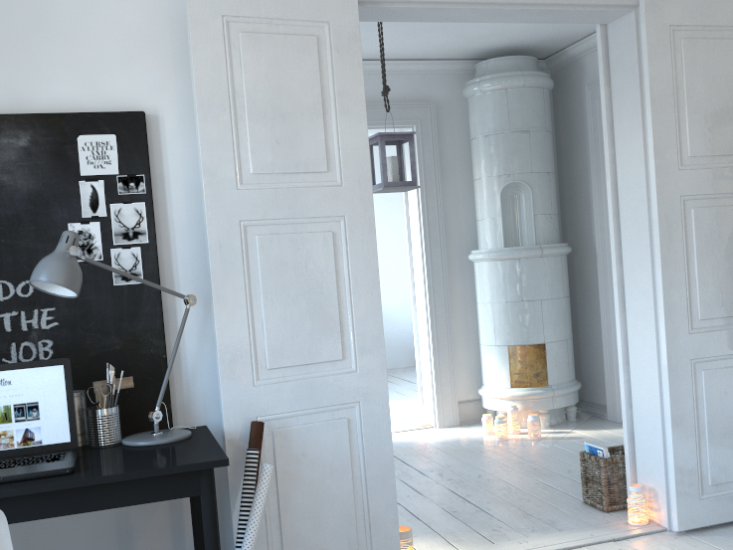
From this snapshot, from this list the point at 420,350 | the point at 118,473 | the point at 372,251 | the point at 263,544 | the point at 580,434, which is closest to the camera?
the point at 118,473

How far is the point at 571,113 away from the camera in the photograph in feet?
22.5

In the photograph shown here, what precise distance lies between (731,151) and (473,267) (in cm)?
298

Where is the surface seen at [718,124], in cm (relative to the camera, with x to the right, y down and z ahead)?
(156, -66, 387)

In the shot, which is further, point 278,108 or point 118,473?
point 278,108

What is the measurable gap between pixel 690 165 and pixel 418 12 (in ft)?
4.46

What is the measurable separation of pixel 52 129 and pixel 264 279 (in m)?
0.90

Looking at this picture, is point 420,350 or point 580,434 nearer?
point 580,434

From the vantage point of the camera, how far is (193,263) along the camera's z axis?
3.33 m

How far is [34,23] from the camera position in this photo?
319 cm

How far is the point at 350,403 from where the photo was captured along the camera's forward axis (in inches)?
133

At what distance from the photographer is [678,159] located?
12.5 feet

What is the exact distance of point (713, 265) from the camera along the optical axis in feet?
12.7

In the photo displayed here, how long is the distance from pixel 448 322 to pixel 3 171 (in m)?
4.20

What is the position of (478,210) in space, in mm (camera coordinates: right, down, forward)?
(847, -486, 6632)

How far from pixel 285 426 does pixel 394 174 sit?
208 cm

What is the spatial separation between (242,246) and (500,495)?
7.50 feet

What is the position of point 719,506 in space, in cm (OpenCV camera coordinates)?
(157, 103, 386)

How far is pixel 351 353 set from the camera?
3.40 meters

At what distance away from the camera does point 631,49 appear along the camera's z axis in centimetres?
391

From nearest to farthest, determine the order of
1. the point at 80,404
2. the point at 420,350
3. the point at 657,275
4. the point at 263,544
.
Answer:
1. the point at 80,404
2. the point at 263,544
3. the point at 657,275
4. the point at 420,350

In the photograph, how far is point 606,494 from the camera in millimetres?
4233

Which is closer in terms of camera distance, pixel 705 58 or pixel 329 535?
pixel 329 535
